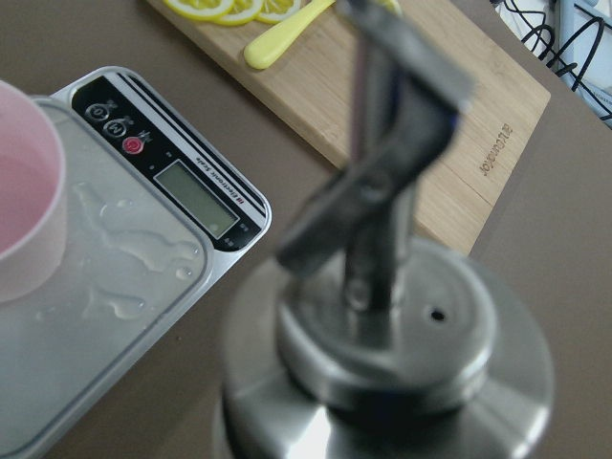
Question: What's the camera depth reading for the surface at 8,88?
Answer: 6.1 in

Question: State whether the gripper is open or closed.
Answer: Can't tell; no gripper fingers are clearly visible

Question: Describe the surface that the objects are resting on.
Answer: The objects are resting on a plain brown tabletop.

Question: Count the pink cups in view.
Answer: One pink cup

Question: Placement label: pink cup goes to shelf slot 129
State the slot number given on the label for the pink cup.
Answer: The label gives slot 129 for the pink cup.

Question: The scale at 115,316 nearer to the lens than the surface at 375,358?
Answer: Nope

